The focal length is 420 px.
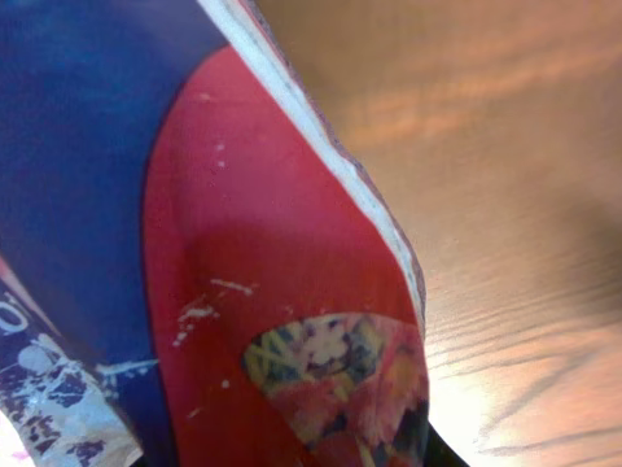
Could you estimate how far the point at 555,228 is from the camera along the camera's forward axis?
0.287m

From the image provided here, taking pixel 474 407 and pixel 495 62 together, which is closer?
pixel 495 62

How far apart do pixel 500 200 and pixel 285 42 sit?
17.5cm

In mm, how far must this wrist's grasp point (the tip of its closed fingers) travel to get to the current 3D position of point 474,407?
255

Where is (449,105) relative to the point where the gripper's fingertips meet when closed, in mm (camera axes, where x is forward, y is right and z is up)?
(180, 94, 117)

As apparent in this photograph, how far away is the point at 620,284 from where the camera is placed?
29.2cm

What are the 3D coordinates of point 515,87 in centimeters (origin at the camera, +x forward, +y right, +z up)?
(27.5, 13.1, 9.4)

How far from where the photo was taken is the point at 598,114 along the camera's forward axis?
0.911ft

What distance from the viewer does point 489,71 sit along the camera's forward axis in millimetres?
273

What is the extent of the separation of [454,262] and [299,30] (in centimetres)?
18.3

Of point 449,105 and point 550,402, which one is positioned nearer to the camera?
point 449,105

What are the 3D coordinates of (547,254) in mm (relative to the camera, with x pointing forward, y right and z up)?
(289, 160, -14)

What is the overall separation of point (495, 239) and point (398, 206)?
0.069m

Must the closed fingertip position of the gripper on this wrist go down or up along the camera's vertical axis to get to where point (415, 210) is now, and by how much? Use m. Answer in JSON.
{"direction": "up", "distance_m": 0.049}

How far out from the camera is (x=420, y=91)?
0.898ft

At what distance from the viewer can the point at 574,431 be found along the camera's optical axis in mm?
304

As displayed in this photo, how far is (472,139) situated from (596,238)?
109mm

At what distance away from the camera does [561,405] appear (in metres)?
0.302

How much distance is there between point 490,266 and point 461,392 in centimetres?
9.2

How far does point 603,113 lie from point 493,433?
231mm

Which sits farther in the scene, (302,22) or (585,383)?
(585,383)

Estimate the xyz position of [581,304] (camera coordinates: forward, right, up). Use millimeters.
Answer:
(293, 185, -49)

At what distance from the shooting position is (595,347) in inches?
11.69

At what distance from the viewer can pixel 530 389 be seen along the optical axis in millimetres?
300
